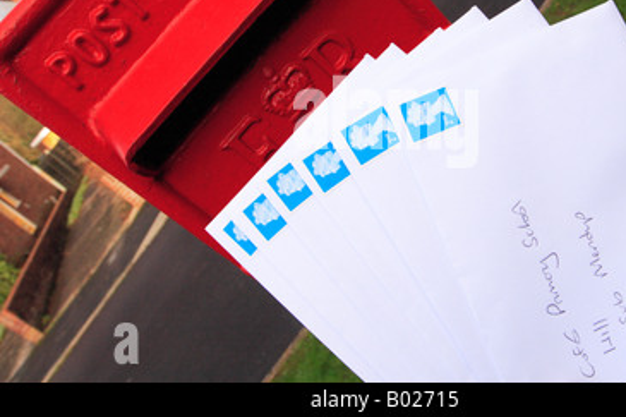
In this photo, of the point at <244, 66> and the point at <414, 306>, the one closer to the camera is the point at <414, 306>.
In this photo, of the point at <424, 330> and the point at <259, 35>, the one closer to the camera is the point at <424, 330>.
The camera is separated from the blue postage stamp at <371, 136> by 19.8 in.
